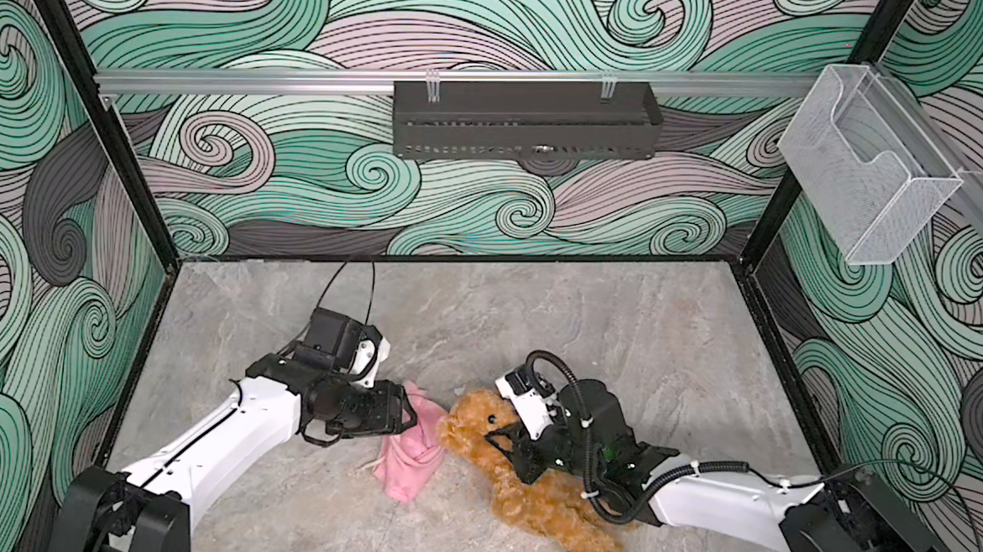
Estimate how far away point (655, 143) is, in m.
0.915
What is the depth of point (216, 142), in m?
1.081
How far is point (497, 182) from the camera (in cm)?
112.3
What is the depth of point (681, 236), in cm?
124.4
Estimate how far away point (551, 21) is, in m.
0.917
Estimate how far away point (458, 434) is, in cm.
85.6
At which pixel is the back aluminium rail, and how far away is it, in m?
(600, 82), 0.952 m
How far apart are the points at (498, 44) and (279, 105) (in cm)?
37.1
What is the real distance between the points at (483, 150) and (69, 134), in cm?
66.1
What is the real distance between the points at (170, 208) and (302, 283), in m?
0.291
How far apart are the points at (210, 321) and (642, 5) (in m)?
0.891
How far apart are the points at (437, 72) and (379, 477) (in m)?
0.637
